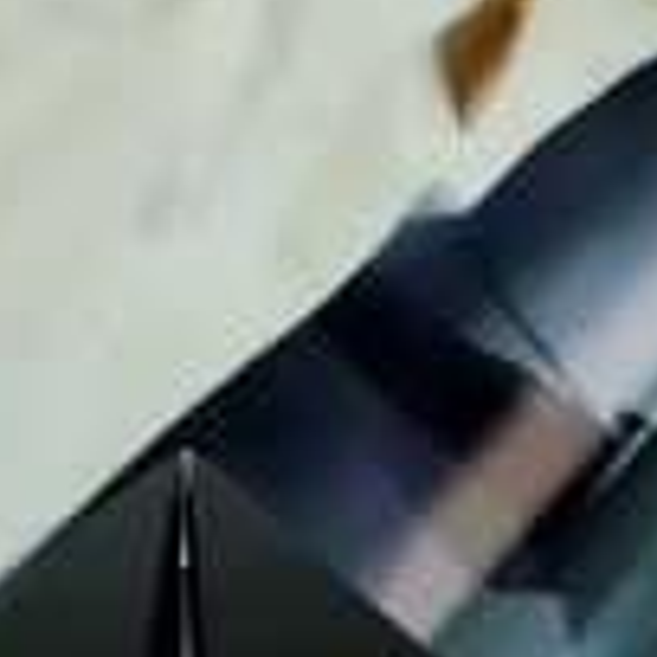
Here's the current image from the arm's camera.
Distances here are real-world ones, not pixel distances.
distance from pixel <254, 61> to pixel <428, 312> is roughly 15 cm
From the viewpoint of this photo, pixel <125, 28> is 28 cm away.
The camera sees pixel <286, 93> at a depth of 32 cm.
